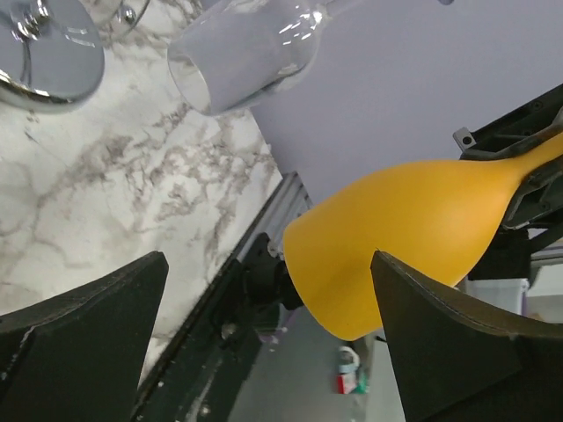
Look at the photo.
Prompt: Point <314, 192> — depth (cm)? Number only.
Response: 77.8

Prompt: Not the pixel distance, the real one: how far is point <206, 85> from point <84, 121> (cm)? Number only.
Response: 19.8

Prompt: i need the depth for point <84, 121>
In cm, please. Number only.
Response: 35.1

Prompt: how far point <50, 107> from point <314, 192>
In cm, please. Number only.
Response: 54.5

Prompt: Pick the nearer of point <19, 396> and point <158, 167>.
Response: point <19, 396>

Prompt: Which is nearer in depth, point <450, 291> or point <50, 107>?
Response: point <450, 291>

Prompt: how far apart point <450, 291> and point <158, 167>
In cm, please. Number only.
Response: 39.6

